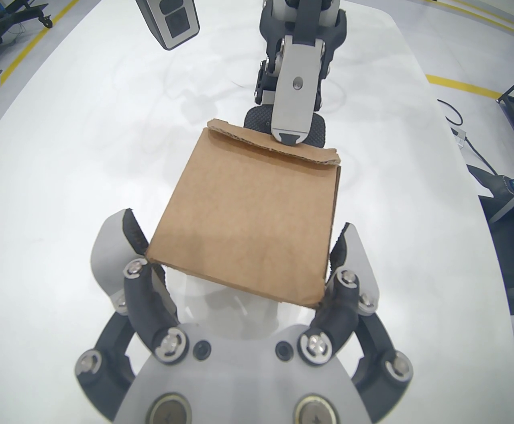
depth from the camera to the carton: 9 centimeters
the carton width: 8 centimeters
